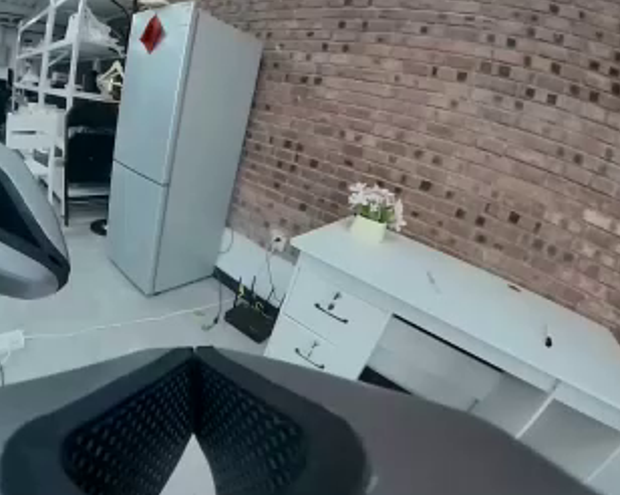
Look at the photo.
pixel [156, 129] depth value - 1.26 meters
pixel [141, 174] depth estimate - 1.37 meters
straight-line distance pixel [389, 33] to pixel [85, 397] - 1.66 meters
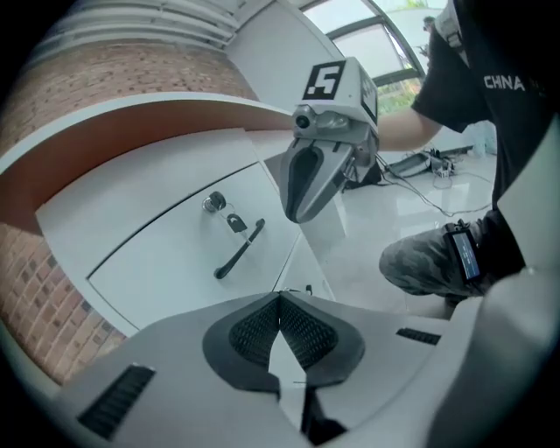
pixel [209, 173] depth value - 0.17 meters
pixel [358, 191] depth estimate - 1.37 meters
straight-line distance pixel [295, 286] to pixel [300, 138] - 0.27 meters
